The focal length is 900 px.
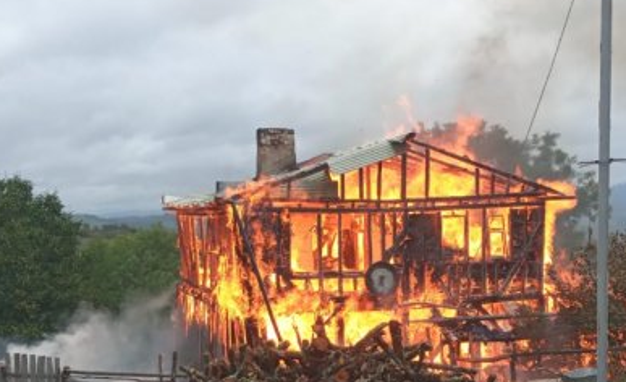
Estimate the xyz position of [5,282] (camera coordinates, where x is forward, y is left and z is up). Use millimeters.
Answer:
(37818, 12580, -3778)

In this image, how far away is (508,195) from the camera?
2681cm

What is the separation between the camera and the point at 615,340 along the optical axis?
23.0 meters

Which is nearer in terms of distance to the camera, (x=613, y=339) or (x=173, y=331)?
(x=613, y=339)

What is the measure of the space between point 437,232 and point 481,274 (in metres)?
1.89

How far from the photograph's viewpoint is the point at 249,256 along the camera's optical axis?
24.6 m

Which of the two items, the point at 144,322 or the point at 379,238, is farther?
the point at 144,322

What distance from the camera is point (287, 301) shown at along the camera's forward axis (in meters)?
25.4

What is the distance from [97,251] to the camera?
4560 centimetres

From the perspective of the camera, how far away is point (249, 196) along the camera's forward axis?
2479cm

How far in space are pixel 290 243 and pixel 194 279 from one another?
8311mm

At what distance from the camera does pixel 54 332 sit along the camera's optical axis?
127 ft

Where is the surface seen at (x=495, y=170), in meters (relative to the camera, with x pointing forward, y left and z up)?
(26.80, -5.52, 0.61)

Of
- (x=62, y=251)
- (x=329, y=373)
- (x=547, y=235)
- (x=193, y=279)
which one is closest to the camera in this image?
(x=329, y=373)

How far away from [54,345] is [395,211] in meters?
18.3

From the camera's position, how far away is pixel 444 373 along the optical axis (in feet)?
42.7

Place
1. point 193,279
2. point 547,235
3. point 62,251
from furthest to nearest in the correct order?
point 62,251 > point 193,279 > point 547,235

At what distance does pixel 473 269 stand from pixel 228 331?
25.6 feet

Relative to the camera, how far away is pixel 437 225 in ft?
86.3

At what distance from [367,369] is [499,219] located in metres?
16.5

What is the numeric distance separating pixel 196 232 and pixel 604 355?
2117 cm

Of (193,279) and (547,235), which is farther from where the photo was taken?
(193,279)

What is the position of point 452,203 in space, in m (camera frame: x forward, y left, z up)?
(26.30, -4.12, -0.36)
